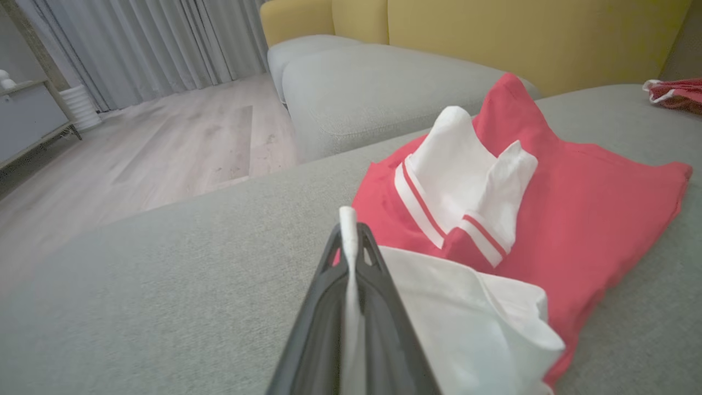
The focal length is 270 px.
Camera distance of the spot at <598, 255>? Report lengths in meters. Roughly 0.159 meters
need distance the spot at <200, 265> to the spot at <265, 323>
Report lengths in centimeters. Roughly 9.6 centimeters
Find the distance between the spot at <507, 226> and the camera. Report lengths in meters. Roughly 0.179 meters
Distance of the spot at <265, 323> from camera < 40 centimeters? Yes
